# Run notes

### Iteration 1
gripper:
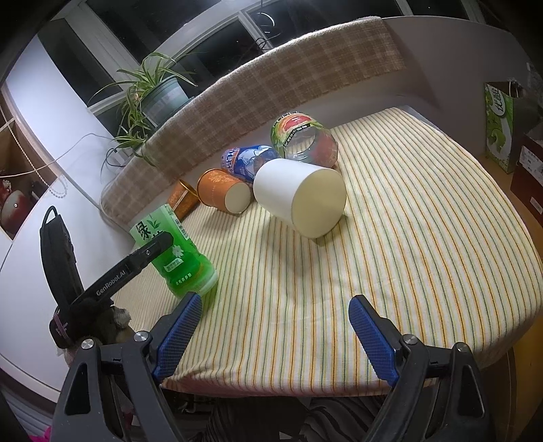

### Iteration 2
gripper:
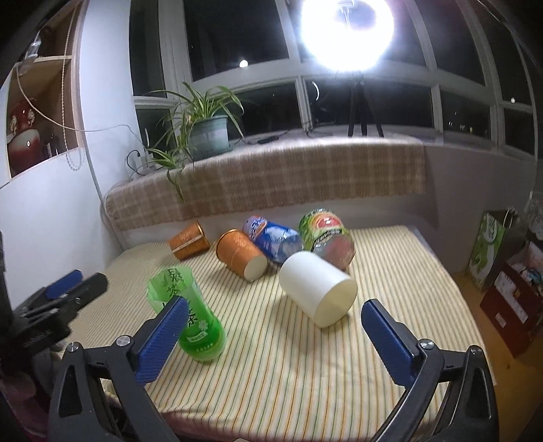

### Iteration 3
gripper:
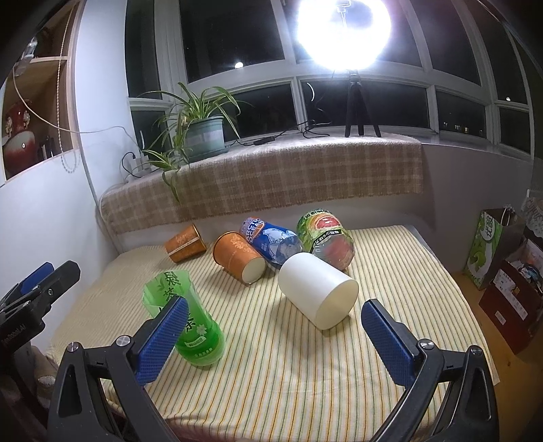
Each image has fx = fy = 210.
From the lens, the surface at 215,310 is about 30.7 cm away.
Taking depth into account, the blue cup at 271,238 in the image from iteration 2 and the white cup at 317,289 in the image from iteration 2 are 15.8 cm apart.
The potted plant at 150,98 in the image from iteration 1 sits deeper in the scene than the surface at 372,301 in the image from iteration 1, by 25.6 cm.
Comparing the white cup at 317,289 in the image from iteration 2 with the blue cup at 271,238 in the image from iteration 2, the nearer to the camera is the white cup.
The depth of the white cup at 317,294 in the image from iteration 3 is 22.3 cm.
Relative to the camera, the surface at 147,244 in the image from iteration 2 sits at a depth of 57.2 cm.
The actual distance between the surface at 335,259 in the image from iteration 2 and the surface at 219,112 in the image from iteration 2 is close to 52.1 cm.
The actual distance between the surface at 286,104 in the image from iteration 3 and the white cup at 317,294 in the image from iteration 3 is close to 114.0 cm.
